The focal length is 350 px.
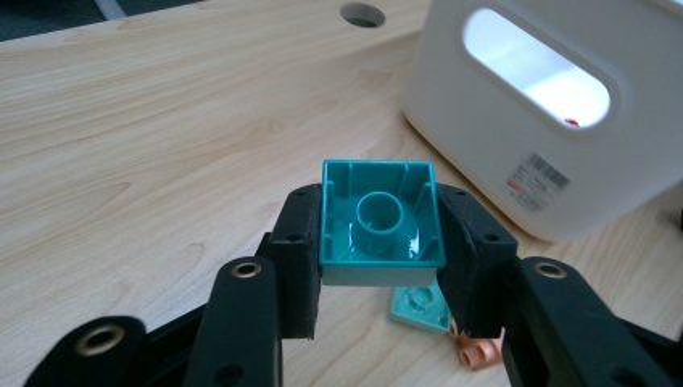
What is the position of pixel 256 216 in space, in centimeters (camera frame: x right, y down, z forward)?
(-5.3, 1.4, 21.8)

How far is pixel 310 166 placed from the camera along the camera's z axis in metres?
0.25

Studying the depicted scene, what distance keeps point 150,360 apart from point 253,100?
0.24m

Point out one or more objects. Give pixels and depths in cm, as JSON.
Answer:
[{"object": "teal brick", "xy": [380, 221], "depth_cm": 10.3}, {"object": "bin", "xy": [484, 153], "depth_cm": 22.4}]

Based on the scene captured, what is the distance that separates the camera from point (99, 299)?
177mm

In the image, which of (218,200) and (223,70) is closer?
(218,200)

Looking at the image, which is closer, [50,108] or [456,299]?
[456,299]

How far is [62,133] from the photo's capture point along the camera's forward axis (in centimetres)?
23.0

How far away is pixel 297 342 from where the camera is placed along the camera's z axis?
180 millimetres

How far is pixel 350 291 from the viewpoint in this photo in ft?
0.66

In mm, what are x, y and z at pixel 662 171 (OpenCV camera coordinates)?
(147, -10, 159)

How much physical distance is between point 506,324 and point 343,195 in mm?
58

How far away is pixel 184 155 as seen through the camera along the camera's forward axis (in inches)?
9.26

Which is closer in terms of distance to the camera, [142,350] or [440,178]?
[142,350]

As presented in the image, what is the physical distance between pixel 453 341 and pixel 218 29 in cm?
31.7

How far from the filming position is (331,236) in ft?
0.30

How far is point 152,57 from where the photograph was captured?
28.5 cm

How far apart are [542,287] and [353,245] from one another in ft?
0.16
